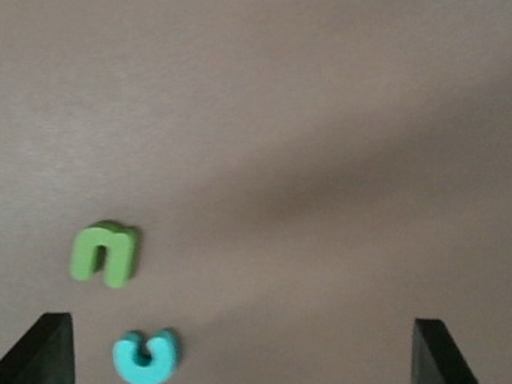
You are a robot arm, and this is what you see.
Measured point to point, the teal letter at pixel [143, 360] and the green letter at pixel [104, 253] are five centimetres apart.
Along the camera's viewing axis, the green letter at pixel [104, 253] is twenty-four centimetres out.
